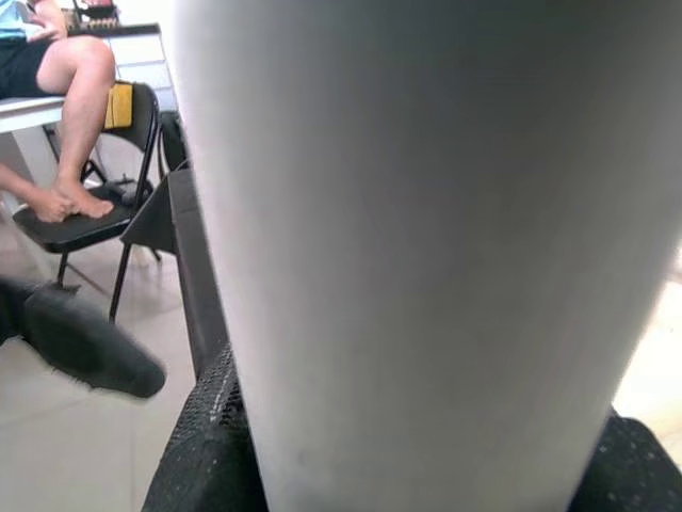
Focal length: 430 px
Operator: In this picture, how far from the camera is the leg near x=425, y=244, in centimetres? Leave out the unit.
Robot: 4.7
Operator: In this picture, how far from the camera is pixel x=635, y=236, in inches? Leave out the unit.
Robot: 1.9
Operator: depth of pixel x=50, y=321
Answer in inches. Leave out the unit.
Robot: 6.4
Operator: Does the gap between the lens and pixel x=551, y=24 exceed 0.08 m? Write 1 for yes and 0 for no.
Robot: 0
